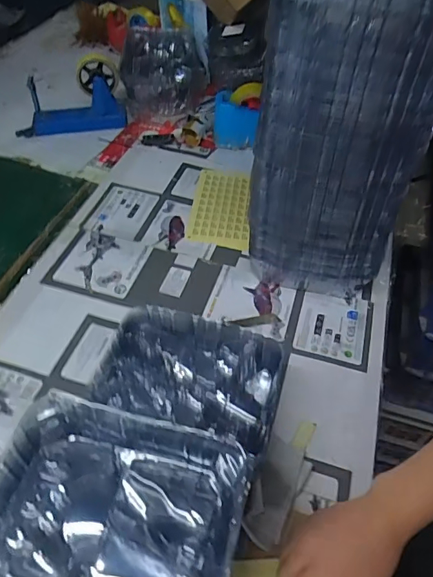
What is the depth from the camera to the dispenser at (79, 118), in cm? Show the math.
Edges: (15, 132), (127, 120)
Physical size across the view: about 24.4 cm
Size in pixels = sqrt((127 - 15)^2 + (132 - 120)^2) = 113 px
Focal length: about 460 px
Distance = focal length * physical size / size in pixels = 460 * 24.4 / 113 = 99.3 cm
